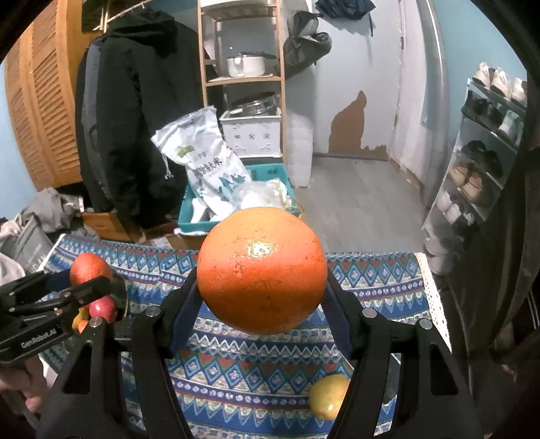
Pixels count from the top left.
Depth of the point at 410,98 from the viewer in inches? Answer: 42.7 inches
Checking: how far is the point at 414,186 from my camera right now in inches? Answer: 49.9 inches
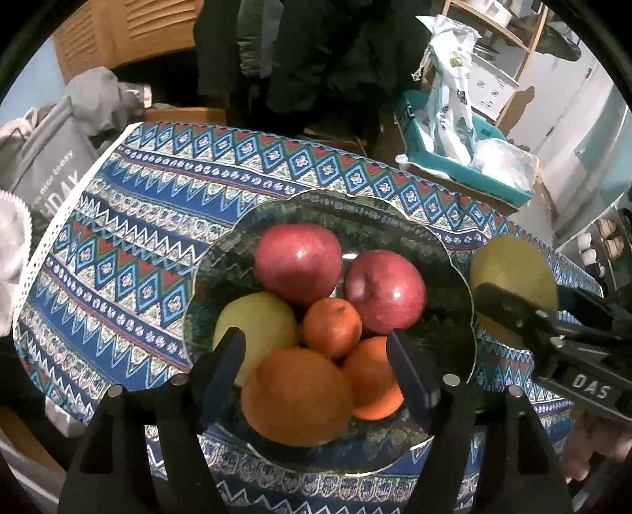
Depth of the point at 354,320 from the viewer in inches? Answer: 6.7 inches
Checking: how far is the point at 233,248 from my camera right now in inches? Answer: 7.9 inches
